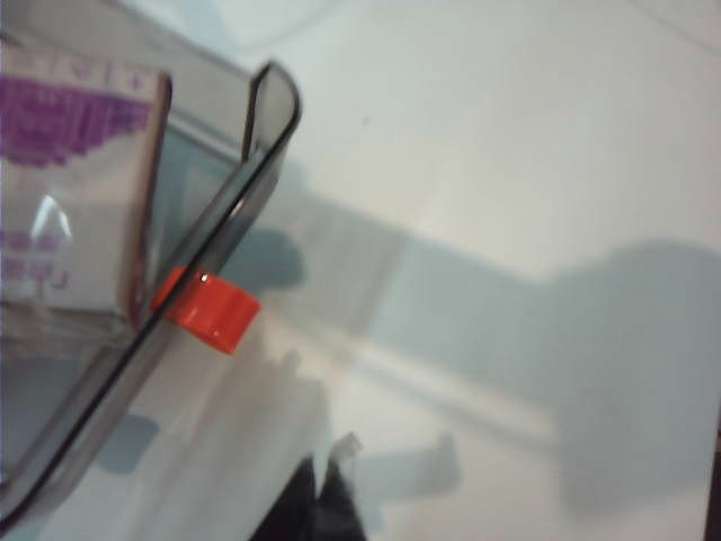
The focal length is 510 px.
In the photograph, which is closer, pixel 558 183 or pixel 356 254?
pixel 356 254

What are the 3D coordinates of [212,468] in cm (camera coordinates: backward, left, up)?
(-18.9, 5.8, -7.2)

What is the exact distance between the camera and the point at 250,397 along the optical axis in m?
0.202

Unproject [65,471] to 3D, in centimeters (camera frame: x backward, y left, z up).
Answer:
(-17.6, 10.4, -6.8)

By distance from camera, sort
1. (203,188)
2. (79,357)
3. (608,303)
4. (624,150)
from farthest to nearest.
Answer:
1. (624,150)
2. (608,303)
3. (203,188)
4. (79,357)

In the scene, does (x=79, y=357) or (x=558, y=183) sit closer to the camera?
(x=79, y=357)

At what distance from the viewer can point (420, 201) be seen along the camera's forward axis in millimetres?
262

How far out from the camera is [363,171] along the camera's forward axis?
0.259m

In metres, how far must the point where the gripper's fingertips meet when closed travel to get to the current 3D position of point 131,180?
0.089

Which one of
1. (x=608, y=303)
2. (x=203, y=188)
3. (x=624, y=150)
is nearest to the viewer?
(x=203, y=188)

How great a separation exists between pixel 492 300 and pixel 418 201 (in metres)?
0.062

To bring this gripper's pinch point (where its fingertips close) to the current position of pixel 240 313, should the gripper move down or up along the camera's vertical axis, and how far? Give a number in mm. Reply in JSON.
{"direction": "up", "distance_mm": 26}

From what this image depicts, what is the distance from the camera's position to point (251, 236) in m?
0.229

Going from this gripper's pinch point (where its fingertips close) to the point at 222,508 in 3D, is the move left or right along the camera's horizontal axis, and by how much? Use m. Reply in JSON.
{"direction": "left", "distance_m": 0.044}

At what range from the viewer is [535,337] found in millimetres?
251

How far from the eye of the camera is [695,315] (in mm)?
286

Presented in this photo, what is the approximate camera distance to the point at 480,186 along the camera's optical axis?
277 millimetres

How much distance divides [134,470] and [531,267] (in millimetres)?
201

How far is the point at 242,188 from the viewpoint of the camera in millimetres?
229

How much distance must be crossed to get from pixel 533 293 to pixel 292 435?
0.138m

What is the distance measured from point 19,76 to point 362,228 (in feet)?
0.479

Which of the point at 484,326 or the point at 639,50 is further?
the point at 639,50

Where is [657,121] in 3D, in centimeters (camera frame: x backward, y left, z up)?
(-34.1, -19.0, 10.0)

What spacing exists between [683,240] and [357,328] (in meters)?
0.211

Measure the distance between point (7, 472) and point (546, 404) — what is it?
0.704ft

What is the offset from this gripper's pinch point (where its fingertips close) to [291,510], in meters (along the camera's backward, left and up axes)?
(0.014, 0.003, 0.001)

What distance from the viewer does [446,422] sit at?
0.221m
